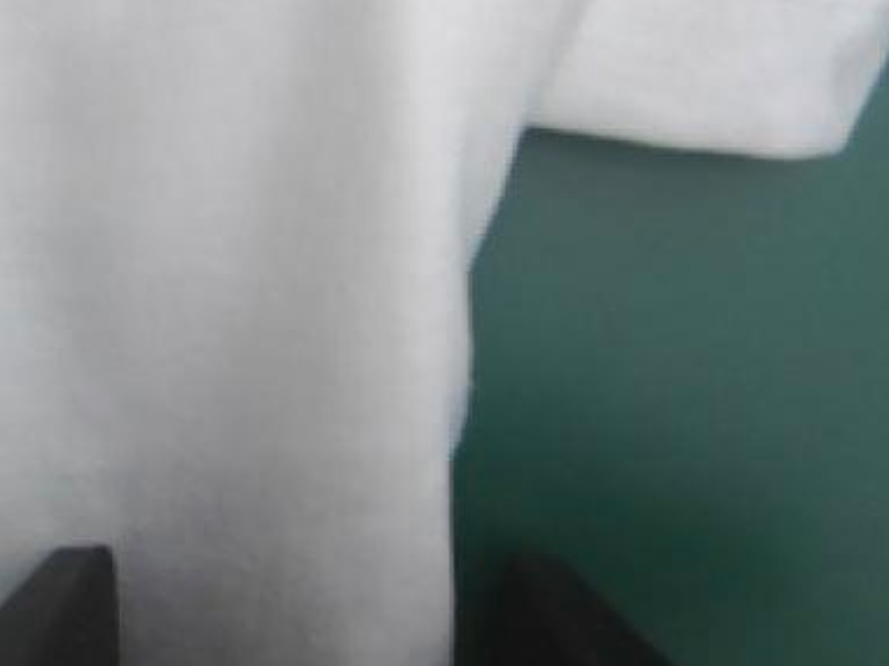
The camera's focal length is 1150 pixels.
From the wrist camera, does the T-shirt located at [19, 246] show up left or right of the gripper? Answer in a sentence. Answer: From the hand's current position, the T-shirt located at [19, 246] is to the left.
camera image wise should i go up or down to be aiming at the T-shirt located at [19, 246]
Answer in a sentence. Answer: For the fingers to point right at the T-shirt located at [19, 246], the wrist-cam view says move up.
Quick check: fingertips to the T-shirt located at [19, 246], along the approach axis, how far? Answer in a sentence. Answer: The fingertips would draw even with the T-shirt located at [19, 246] after a forward move of 1.1 centimetres.
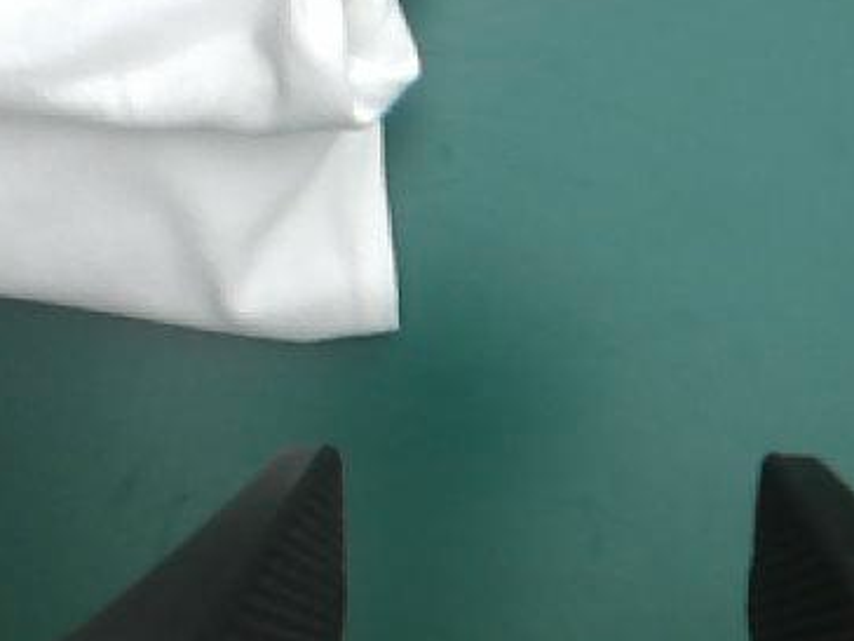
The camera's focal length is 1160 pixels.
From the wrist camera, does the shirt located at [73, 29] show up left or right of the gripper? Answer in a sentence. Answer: From the hand's current position, the shirt located at [73, 29] is to the left.
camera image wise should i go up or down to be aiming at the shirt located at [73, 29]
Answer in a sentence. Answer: For the fingers to point right at the shirt located at [73, 29], the wrist-cam view says move up.
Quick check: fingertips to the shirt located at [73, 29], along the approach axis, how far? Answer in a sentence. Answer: The fingertips would draw even with the shirt located at [73, 29] after a forward move of 13.7 centimetres.
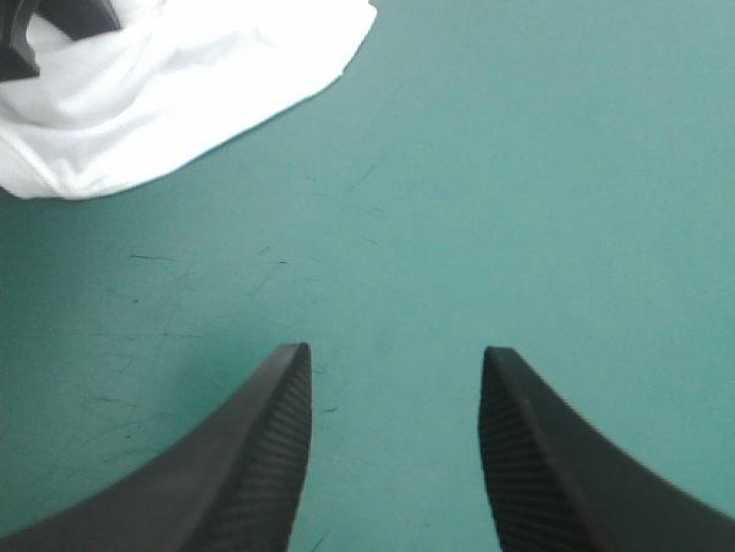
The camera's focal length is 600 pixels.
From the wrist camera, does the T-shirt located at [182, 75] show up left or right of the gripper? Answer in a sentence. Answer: From the hand's current position, the T-shirt located at [182, 75] is to the left.
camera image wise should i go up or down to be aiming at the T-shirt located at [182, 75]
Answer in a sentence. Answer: For the fingers to point right at the T-shirt located at [182, 75], the wrist-cam view says move up.
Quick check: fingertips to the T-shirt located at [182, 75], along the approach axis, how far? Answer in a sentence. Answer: The fingertips would draw even with the T-shirt located at [182, 75] after a forward move of 26.8 centimetres.
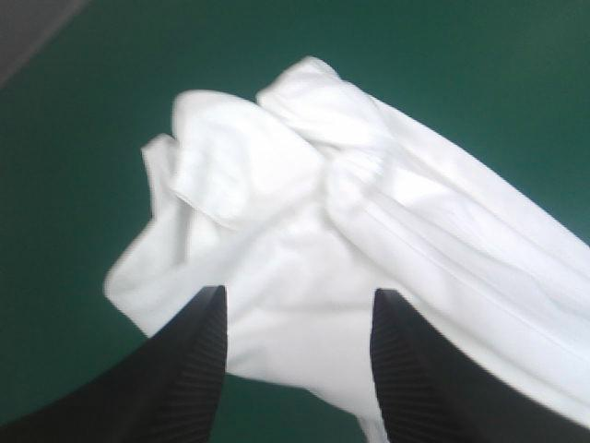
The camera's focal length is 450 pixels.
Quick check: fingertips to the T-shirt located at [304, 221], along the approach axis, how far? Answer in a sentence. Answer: The fingertips would draw even with the T-shirt located at [304, 221] after a forward move of 15.8 centimetres.
